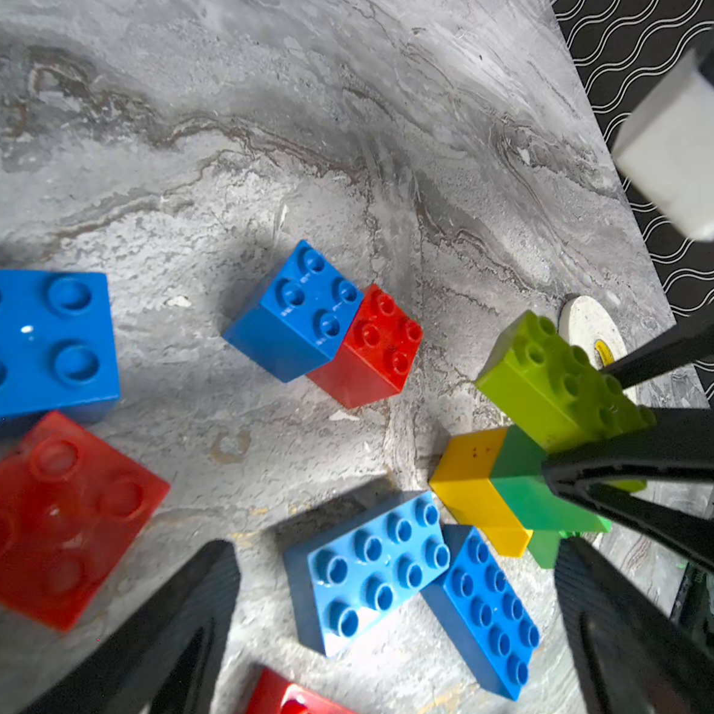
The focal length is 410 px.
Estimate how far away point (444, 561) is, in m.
0.173
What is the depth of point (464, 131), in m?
0.335
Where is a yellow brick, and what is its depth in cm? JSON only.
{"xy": [460, 481], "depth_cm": 19.3}
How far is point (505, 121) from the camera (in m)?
0.397
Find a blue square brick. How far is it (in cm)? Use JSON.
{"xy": [359, 569], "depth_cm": 15.0}
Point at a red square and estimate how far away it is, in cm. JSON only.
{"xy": [32, 541], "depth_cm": 8.4}
